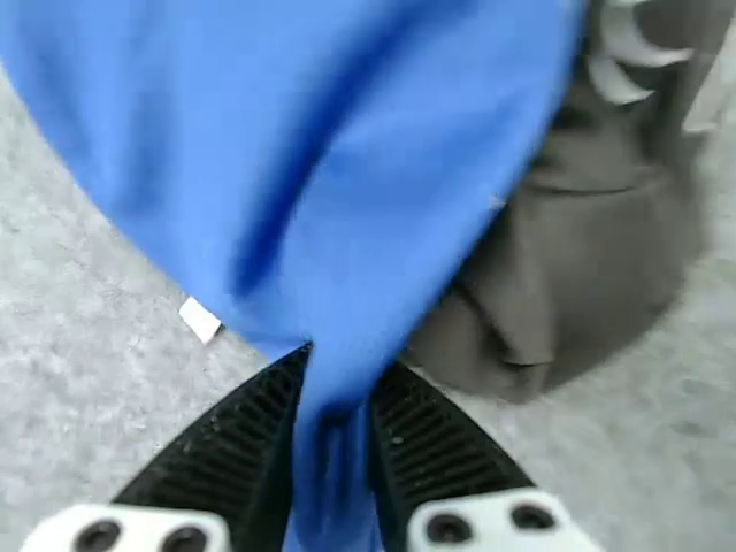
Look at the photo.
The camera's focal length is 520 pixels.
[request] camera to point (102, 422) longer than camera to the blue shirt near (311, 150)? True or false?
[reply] True.
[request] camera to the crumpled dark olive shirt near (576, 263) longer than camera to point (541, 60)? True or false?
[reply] True.
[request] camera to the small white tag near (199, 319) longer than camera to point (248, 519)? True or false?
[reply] True.
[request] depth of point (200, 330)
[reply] 0.163 m.
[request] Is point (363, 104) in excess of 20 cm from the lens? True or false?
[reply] False.
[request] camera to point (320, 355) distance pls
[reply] 0.121 m.
